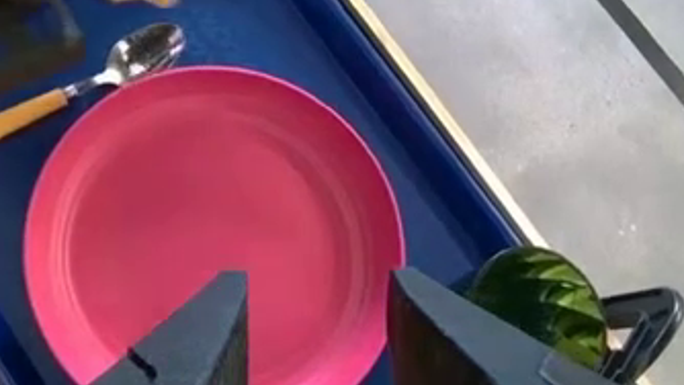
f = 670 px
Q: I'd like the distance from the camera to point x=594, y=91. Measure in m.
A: 1.787 m
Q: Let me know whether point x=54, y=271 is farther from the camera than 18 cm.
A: Yep
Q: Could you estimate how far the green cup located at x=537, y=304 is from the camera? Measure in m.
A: 0.416 m
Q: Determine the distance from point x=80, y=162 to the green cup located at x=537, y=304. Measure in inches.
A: 11.9 in
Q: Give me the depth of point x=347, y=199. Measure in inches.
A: 19.1 in
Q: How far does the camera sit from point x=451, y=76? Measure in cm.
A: 165.5 cm
